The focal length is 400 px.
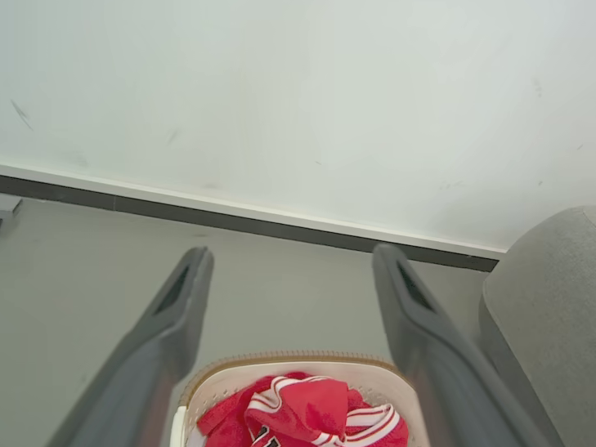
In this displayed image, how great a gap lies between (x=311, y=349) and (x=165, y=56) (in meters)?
0.54

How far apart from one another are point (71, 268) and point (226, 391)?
389mm

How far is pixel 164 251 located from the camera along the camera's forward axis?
2.490 ft

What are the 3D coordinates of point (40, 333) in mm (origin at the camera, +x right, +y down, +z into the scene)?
(-373, 160, 556)

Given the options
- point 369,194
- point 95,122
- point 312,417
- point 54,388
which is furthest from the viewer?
point 369,194

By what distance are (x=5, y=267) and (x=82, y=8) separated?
17.00 inches

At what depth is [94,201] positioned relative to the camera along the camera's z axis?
78.6 cm

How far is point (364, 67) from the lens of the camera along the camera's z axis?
0.69m

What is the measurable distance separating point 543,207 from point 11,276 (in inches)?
41.14

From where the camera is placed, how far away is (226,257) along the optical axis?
2.583 feet

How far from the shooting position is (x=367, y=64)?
68.3 cm

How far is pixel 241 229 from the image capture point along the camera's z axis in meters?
0.86

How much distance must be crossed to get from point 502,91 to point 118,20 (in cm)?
66.2

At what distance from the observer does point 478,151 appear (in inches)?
31.39

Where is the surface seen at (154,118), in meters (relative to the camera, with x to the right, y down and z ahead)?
(-0.256, -0.189, 0.706)

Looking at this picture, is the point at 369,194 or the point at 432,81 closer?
the point at 432,81

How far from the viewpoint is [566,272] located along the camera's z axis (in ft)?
1.88

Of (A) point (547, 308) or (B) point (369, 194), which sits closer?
(A) point (547, 308)

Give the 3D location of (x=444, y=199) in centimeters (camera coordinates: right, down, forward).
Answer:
(31.0, -5.0, 86.1)

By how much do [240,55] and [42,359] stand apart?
54.8cm

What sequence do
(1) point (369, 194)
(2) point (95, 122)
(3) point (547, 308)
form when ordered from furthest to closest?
(1) point (369, 194), (2) point (95, 122), (3) point (547, 308)

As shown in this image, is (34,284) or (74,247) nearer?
(34,284)

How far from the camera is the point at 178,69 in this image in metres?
0.66
